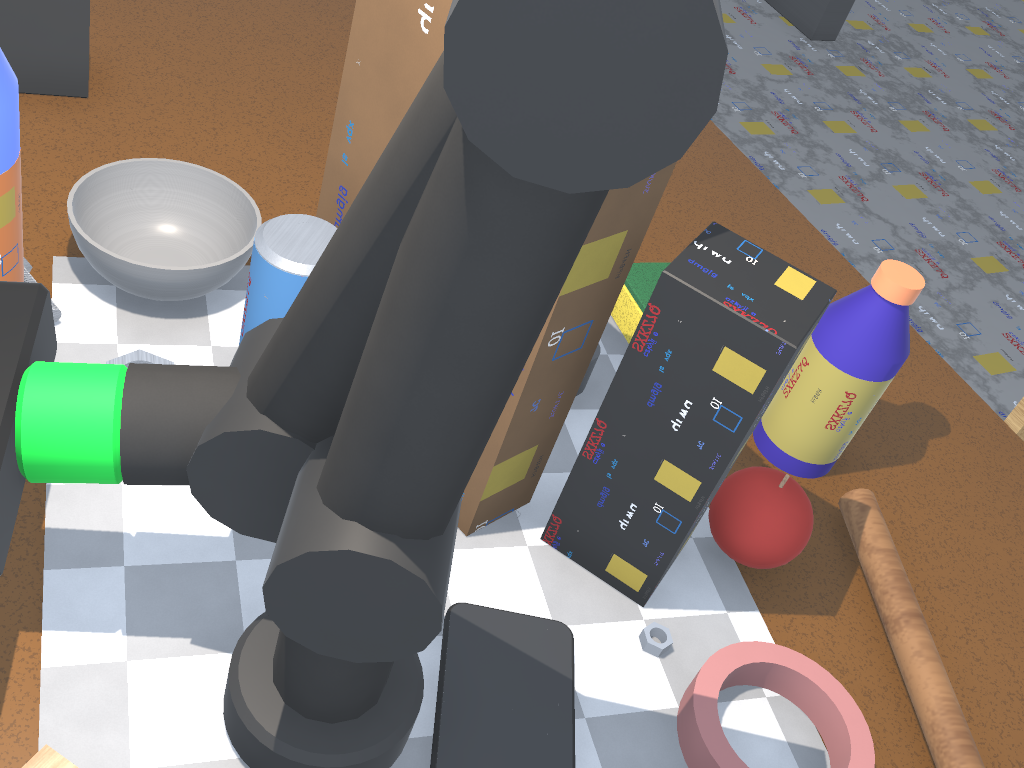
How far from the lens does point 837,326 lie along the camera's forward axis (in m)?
0.710

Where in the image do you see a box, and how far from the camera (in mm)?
(683, 406), 562 mm

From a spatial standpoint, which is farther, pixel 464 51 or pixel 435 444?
pixel 435 444

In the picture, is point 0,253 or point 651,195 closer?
point 651,195

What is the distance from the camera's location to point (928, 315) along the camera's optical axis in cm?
238.3

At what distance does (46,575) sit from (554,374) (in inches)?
11.01

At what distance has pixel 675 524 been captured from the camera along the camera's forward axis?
603mm

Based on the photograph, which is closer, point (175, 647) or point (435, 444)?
point (435, 444)

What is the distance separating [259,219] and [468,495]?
0.246 m

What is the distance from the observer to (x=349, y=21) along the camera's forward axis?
3.585 ft

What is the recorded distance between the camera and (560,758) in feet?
1.811

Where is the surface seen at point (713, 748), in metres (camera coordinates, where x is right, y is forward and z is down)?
(0.103, 0.562, 0.187)

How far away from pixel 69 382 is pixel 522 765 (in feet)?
0.923

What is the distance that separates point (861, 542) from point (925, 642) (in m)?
0.082

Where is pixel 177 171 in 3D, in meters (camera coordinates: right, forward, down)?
(-0.231, 0.757, -0.146)

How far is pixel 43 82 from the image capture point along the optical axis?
2.794 ft

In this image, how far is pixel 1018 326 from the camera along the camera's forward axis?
2.455m

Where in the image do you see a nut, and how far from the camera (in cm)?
[659, 634], 63.2 cm

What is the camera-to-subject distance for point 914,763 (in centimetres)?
62.1
